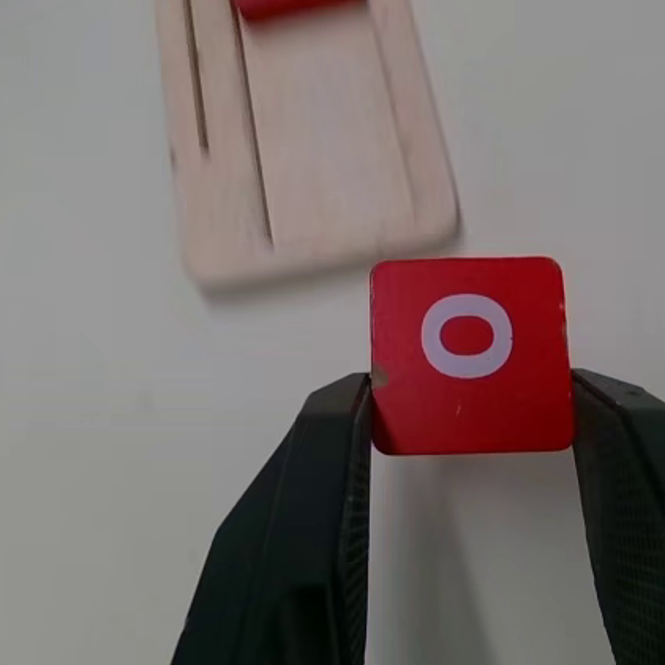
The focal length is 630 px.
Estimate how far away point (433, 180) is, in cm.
15.0
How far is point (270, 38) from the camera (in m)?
0.16
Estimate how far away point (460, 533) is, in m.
0.13
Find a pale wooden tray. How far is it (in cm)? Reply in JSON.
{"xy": [310, 165], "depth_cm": 15.3}
